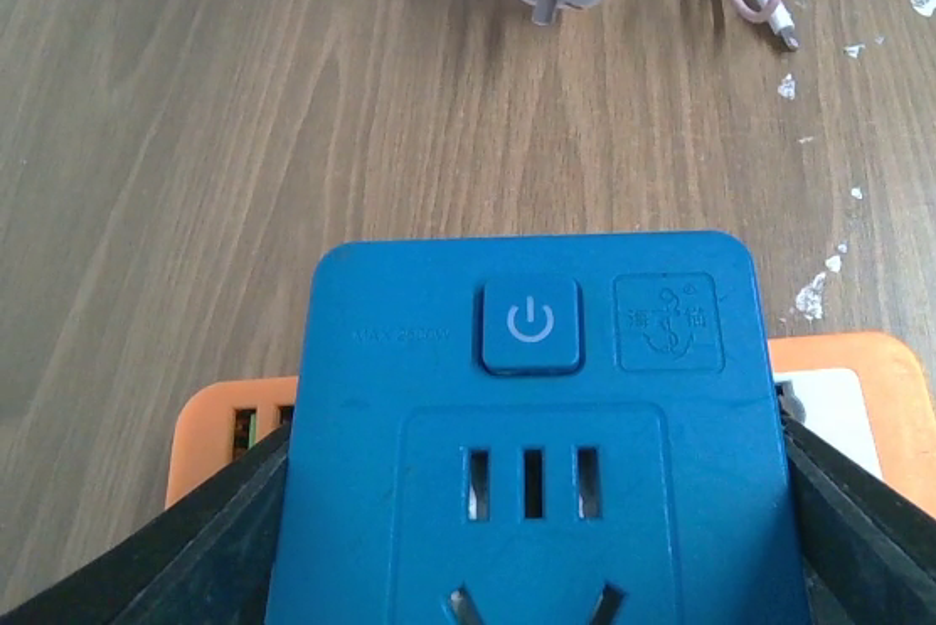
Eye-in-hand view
Does shifting the gripper rightward move it toward the orange power strip @ <229, 415>?
1. Yes
2. No
Answer: 2
Would the gripper fingertips overshoot the orange power strip @ <229, 415> given a forward move of 9 centimeters?
1. No
2. Yes
Answer: 2
